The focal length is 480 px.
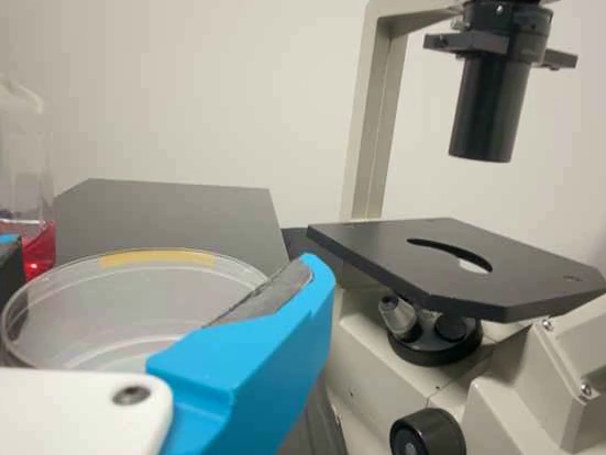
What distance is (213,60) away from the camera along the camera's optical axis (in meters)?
1.017

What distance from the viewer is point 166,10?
0.981 metres

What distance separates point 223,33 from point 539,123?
0.661 metres

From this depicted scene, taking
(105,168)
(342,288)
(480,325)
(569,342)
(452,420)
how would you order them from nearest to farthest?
(569,342), (452,420), (480,325), (342,288), (105,168)

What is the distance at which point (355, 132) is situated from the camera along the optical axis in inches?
18.74

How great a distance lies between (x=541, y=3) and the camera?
1.051ft

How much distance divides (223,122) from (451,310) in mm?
854

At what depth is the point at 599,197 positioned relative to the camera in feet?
1.810

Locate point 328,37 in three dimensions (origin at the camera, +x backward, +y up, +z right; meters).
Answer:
(-1.023, 0.408, 0.054)

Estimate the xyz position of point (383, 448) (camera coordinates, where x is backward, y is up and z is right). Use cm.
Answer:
(-38.9, -17.7, 6.4)

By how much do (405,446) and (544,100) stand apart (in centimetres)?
49.8

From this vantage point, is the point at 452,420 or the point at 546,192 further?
the point at 546,192

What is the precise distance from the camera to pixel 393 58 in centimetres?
45.9

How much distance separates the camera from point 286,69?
1.035 meters

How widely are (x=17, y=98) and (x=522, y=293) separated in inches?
13.00

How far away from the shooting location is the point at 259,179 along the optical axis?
1101mm

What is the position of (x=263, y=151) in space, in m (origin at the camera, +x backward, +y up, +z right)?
(-1.082, 0.174, -0.090)

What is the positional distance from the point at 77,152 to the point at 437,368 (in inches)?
37.27

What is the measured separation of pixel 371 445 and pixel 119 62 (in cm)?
91.2

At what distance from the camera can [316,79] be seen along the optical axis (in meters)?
1.047

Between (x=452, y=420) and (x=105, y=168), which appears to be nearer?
(x=452, y=420)

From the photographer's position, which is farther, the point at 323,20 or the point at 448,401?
the point at 323,20

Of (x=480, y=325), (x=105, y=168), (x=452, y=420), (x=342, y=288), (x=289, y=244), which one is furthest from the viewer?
(x=105, y=168)
